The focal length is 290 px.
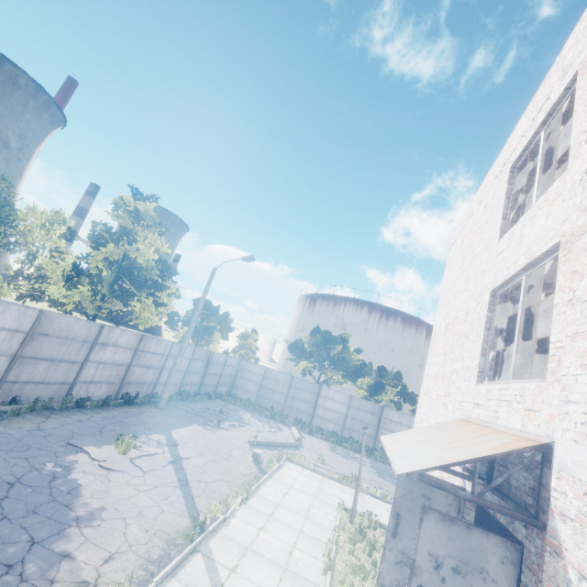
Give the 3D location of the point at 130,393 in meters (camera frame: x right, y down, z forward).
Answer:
(-9.33, 5.75, 16.81)

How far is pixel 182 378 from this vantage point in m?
21.3

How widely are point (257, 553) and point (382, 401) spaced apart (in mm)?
26953

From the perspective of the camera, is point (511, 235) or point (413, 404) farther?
point (413, 404)

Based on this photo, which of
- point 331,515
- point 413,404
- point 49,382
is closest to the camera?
point 331,515

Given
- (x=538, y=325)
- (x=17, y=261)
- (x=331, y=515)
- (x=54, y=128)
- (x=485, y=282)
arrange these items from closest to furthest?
(x=485, y=282), (x=538, y=325), (x=331, y=515), (x=17, y=261), (x=54, y=128)

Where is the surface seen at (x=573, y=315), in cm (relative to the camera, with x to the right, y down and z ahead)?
(328, 26, 344)

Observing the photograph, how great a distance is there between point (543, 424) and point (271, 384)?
2678cm

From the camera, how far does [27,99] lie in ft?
204

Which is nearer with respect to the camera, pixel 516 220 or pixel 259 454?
pixel 516 220

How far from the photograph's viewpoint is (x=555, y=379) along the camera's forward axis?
381 cm

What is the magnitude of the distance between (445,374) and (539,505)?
5.82 m

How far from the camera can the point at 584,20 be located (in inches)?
217

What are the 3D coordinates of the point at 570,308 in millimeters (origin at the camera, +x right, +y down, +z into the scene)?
(3329, 182, 3533)

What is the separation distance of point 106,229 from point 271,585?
16565mm

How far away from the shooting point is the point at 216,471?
11164 millimetres

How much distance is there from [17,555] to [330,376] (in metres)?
27.2

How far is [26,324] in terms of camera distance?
1073 centimetres

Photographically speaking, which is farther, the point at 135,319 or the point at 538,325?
the point at 135,319

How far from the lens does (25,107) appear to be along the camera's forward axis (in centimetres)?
6228

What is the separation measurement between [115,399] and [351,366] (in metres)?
21.0

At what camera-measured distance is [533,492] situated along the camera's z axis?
12.1ft

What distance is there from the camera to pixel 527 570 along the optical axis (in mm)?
3449
